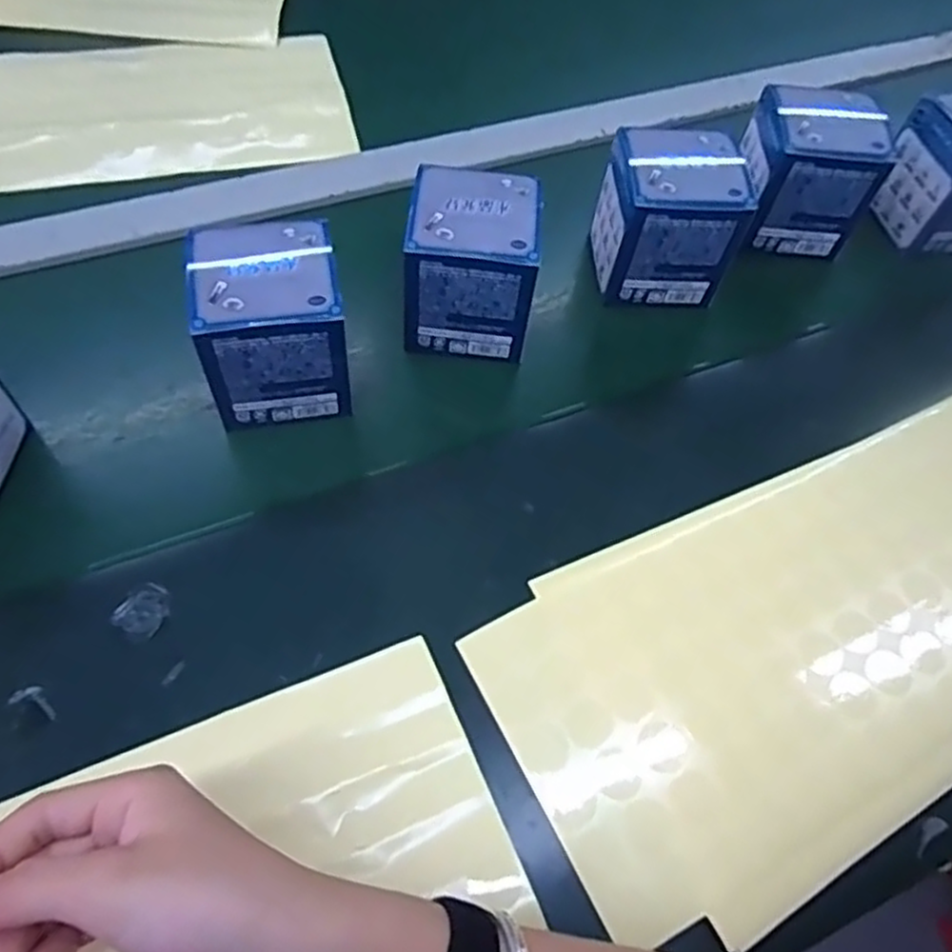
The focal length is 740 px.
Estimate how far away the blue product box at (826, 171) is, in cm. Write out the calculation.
Edge pixels: (820, 87), (820, 259)
Actual size ≈ 13.2 cm
Size in pixels = 259 - 87 = 172 px
Distance from the camera = focal length * actual size / size in pixels = 740 * 13.2 / 172 = 56.8 cm
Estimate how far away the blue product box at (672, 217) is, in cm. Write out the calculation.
Edge pixels: (672, 129), (672, 306)
Actual size ≈ 12.6 cm
Size in pixels = 306 - 129 = 177 px
Distance from the camera = focal length * actual size / size in pixels = 740 * 12.6 / 177 = 52.7 cm
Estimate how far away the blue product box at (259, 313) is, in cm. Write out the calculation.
Edge pixels: (255, 222), (280, 423)
Actual size ≈ 12.3 cm
Size in pixels = sqrt((280 - 255)^2 + (423 - 222)^2) = 203 px
Distance from the camera = focal length * actual size / size in pixels = 740 * 12.3 / 203 = 44.8 cm
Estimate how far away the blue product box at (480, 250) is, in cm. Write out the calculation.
Edge pixels: (469, 168), (469, 357)
Actual size ≈ 12.5 cm
Size in pixels = 357 - 168 = 189 px
Distance from the camera = focal length * actual size / size in pixels = 740 * 12.5 / 189 = 48.9 cm
